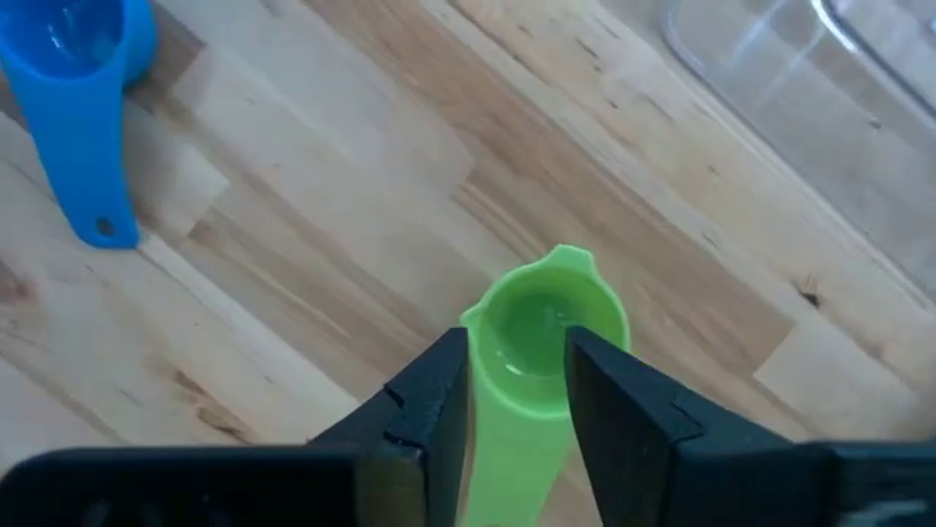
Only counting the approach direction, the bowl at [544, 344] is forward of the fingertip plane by 10.3 cm.
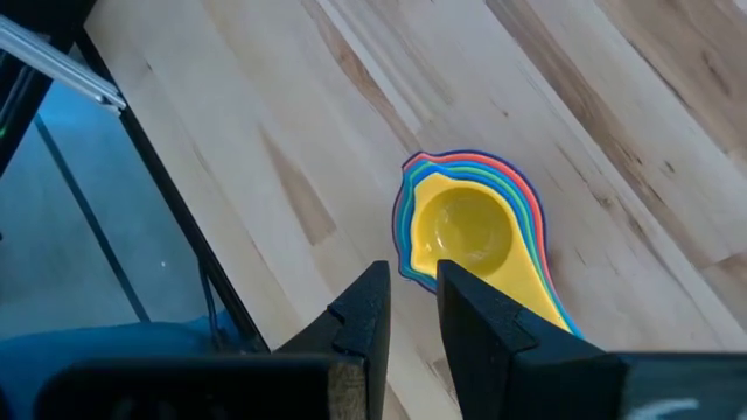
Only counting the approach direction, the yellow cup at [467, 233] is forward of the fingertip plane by 8.8 cm.
